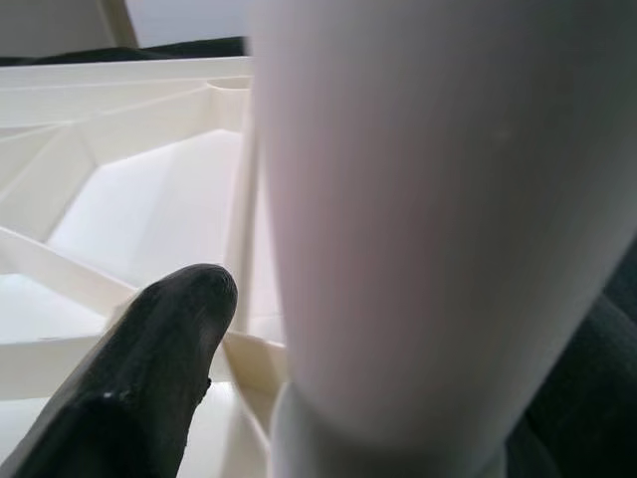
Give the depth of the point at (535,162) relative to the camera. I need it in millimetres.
58 mm.

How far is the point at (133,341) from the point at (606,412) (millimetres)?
70 mm.

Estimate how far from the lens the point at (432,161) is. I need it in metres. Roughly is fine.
0.06 m.

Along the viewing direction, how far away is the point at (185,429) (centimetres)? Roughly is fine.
7 cm.

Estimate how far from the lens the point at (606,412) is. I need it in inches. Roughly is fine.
2 in.

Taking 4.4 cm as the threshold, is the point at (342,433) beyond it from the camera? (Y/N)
Y.

